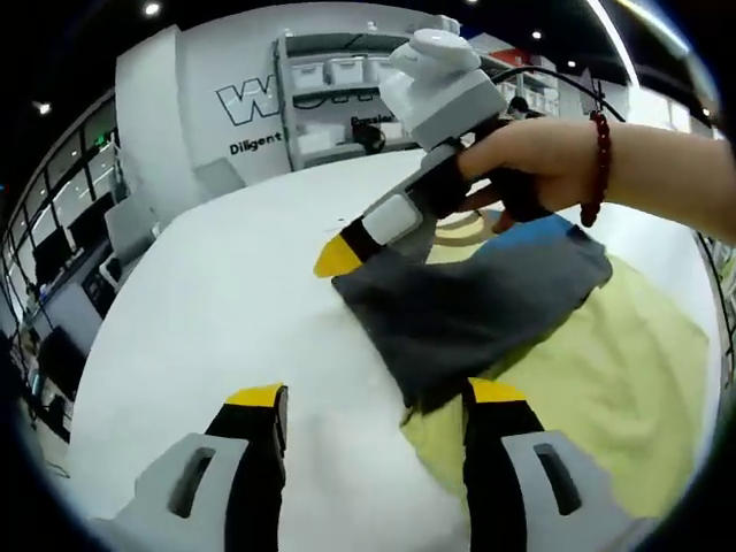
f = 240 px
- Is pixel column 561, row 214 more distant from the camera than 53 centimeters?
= No
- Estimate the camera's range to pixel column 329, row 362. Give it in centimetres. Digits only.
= 16.3
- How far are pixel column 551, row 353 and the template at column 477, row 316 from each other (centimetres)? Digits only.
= 6.6
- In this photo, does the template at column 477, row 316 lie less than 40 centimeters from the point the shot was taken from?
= Yes
